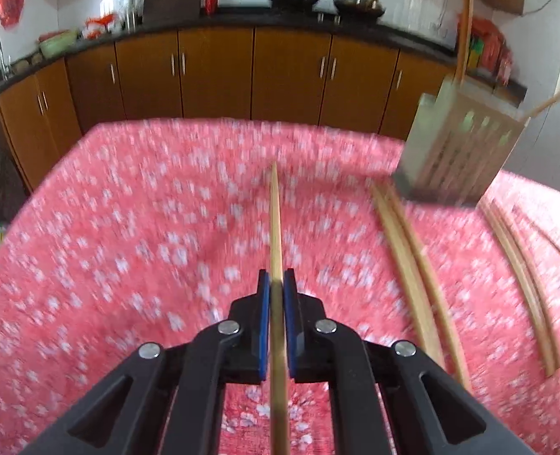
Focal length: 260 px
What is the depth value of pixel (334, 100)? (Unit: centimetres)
124.0 cm

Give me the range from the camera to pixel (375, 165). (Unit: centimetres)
30.4 cm

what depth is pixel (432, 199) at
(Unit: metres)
0.260 m

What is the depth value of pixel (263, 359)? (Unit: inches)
2.7 in

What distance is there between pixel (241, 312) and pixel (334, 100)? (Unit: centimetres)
138.6 cm

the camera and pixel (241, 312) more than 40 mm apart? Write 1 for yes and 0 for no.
1

